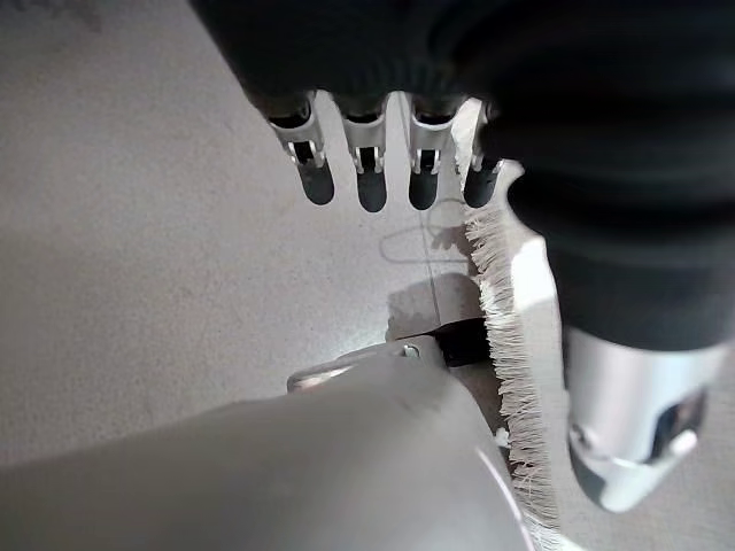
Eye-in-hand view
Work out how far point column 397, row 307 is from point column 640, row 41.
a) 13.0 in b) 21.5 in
b)
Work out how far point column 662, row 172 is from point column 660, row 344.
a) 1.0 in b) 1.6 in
b)
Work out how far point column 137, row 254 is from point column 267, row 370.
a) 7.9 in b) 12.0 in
b)
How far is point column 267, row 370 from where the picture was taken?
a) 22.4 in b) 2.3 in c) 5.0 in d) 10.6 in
a)
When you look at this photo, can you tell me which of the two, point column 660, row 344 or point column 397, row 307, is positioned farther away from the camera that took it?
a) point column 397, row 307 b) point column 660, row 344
a)
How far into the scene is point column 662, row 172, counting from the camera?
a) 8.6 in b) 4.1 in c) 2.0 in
c)
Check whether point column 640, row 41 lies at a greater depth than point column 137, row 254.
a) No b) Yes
a)
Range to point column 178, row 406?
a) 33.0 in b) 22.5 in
b)
